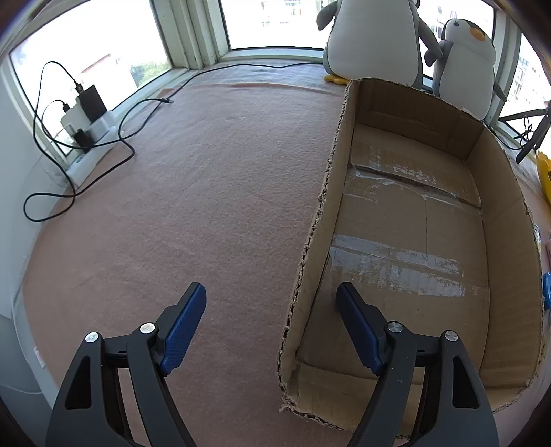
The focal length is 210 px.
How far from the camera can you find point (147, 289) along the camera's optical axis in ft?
0.466

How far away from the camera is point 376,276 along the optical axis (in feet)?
0.411

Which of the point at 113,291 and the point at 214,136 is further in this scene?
the point at 214,136

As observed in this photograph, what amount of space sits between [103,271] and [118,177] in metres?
0.132

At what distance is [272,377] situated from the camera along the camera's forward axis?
0.106m

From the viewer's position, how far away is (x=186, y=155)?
0.710ft

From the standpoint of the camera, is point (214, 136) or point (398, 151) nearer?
point (398, 151)

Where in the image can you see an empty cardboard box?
[499, 213]

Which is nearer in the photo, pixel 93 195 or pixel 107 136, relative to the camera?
pixel 93 195

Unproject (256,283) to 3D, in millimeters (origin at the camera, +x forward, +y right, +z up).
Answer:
(137, -10, -37)

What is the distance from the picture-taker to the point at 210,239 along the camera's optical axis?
15.8 cm

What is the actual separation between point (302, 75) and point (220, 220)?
32.9 cm

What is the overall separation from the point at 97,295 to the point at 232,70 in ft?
1.559

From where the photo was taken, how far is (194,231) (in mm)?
164

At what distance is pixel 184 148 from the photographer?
0.224 metres

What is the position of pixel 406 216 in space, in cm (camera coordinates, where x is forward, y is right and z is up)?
(14.4, 10.7, 1.0)

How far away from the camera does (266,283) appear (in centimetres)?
13.7

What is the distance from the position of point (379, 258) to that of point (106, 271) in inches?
9.12
